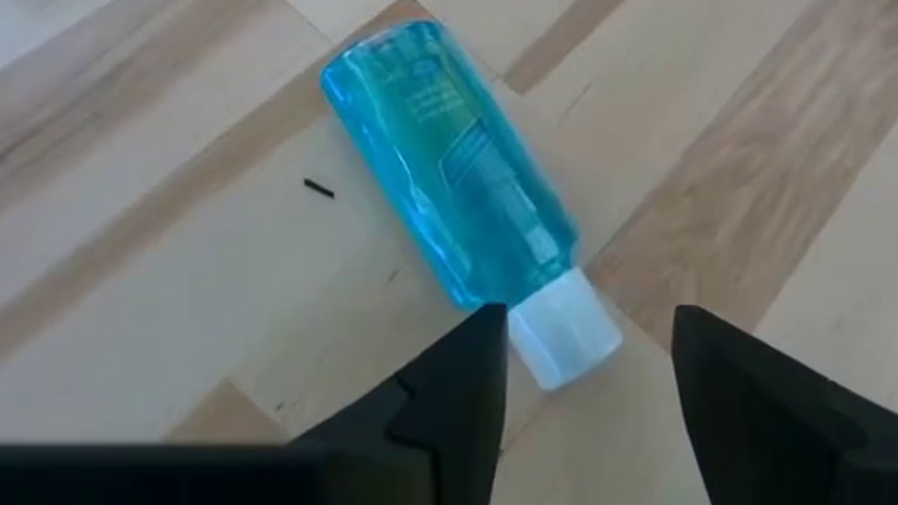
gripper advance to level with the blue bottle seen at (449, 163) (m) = 0.030
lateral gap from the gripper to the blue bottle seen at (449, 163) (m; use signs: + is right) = -0.029
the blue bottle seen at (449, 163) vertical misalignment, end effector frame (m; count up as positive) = 0.023
